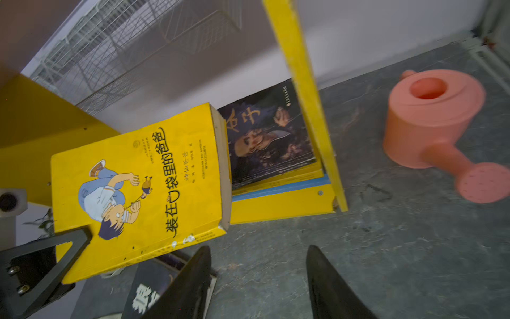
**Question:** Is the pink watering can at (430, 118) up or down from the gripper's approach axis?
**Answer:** Up

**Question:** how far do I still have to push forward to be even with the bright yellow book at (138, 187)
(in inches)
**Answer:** 4.3 inches

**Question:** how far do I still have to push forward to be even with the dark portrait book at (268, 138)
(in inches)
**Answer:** 7.2 inches

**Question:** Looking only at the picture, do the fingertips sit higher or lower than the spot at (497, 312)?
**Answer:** Higher

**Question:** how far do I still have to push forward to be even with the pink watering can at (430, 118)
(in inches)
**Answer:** 6.4 inches

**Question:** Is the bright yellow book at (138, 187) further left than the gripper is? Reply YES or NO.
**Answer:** YES

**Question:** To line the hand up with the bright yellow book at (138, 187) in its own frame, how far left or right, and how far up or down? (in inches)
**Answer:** Left by 5.4 inches and down by 1.5 inches

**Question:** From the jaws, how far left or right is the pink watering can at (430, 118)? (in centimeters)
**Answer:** Right by 22.6 centimeters

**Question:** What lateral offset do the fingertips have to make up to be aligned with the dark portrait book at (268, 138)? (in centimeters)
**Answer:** Right by 1.9 centimeters

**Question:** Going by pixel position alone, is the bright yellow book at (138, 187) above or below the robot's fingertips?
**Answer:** Above

